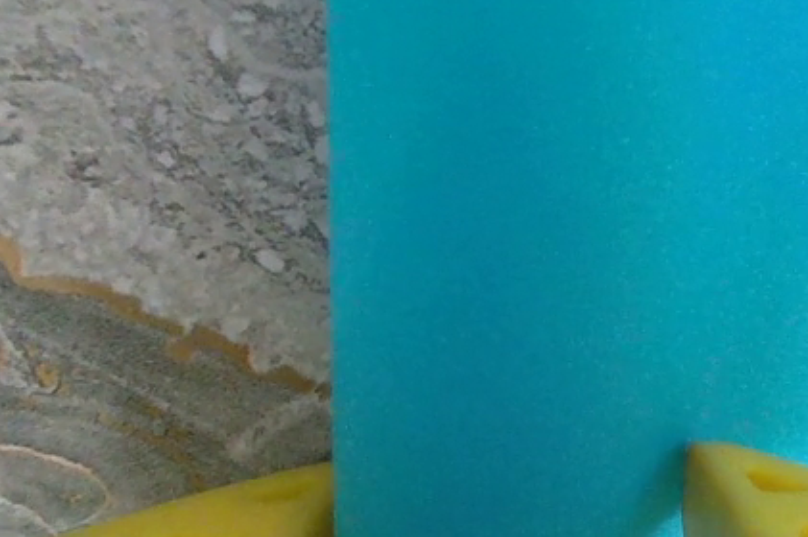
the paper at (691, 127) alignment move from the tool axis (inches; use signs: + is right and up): [+0.6, +1.8]
